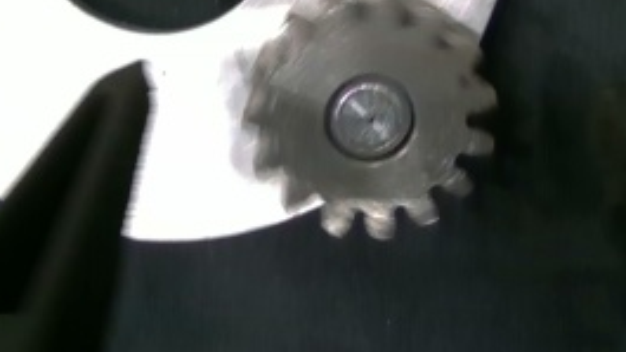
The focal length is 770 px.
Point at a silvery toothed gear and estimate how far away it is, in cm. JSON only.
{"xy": [367, 88], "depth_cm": 12.3}
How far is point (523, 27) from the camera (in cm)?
15.8
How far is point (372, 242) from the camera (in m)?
0.17
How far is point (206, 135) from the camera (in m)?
0.16
